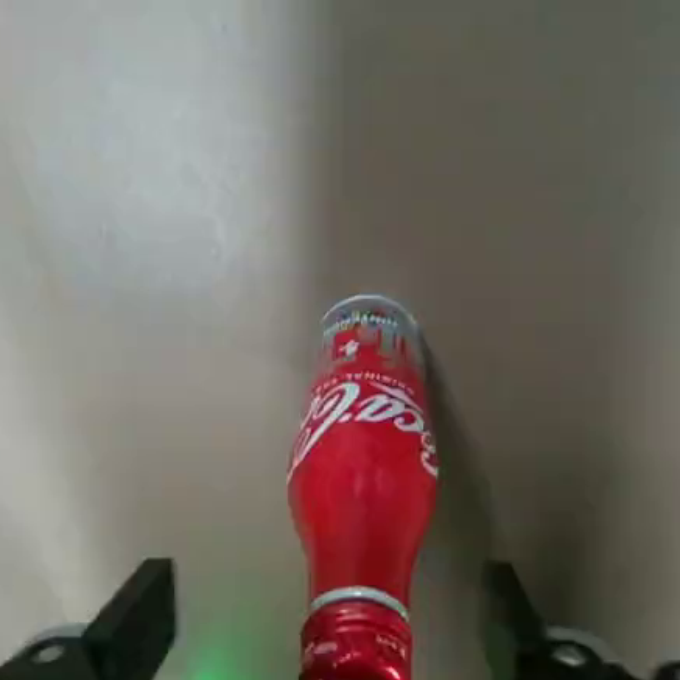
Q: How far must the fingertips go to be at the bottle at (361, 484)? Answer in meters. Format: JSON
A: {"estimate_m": 0.036}
